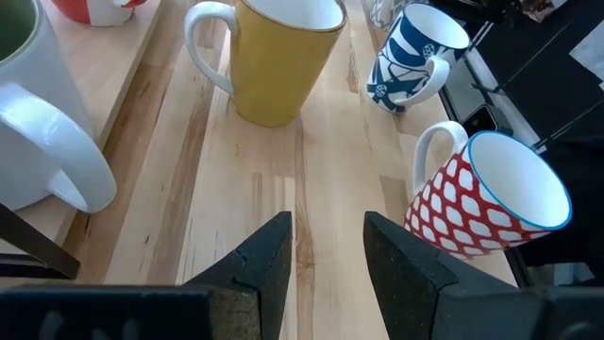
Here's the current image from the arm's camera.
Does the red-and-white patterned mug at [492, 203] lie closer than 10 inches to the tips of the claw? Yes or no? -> Yes
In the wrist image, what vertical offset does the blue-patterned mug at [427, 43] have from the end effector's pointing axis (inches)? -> 2.9 up
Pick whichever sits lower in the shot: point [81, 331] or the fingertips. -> Point [81, 331]
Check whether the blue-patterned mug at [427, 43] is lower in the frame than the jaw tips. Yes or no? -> No
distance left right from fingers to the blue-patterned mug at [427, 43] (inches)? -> 4.5 to the right
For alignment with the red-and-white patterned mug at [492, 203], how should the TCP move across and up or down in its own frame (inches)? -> 4.5 to the right and 1.3 down
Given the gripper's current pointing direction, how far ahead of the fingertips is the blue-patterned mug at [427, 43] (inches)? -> 9.4
